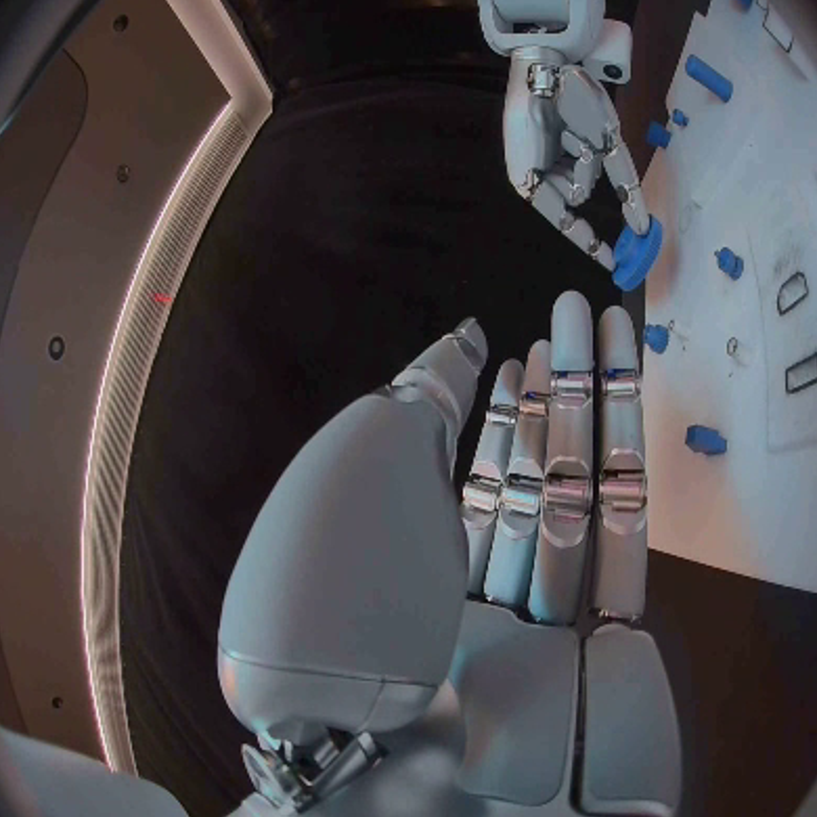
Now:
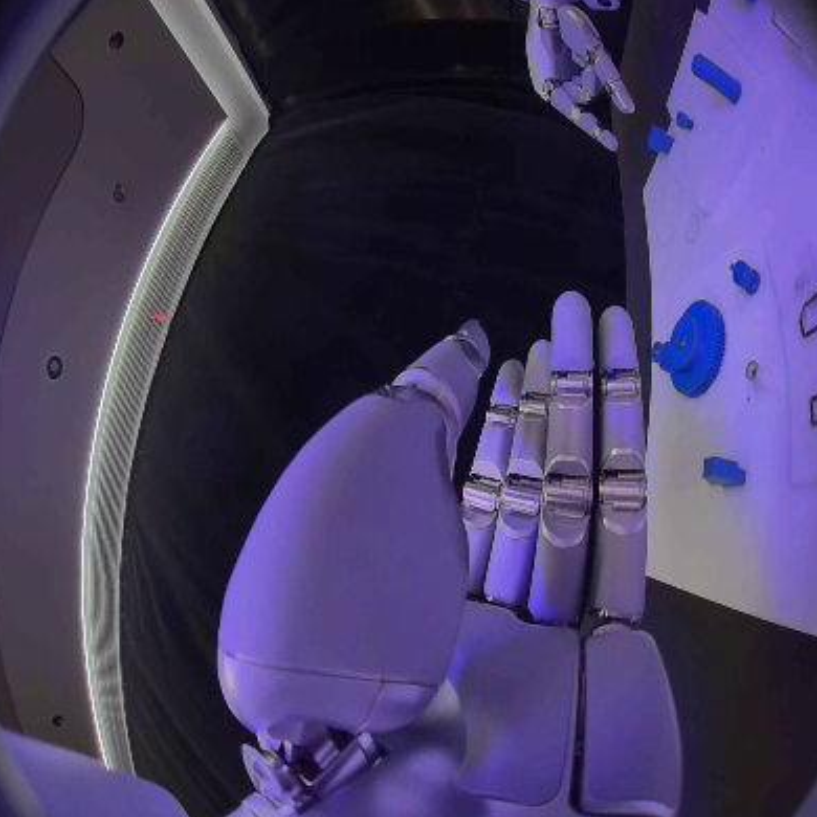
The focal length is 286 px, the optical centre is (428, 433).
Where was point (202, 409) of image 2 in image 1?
[204, 389]
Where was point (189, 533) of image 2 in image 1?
[190, 511]
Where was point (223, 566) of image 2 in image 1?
[223, 544]
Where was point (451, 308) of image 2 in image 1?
[452, 295]
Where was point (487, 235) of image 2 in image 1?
[488, 222]
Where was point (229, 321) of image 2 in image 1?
[231, 302]
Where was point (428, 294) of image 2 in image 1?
[430, 278]
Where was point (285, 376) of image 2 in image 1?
[288, 356]
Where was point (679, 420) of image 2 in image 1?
[666, 393]
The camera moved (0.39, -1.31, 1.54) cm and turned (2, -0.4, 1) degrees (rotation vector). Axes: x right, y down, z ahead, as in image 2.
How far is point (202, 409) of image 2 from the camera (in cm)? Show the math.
In image 1: (204, 389)
Lens distortion: too large to triangulate
Depth: about 73.4 cm
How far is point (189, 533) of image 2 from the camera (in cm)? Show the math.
In image 1: (190, 511)
Lens distortion: too large to triangulate
Depth: about 66.8 cm
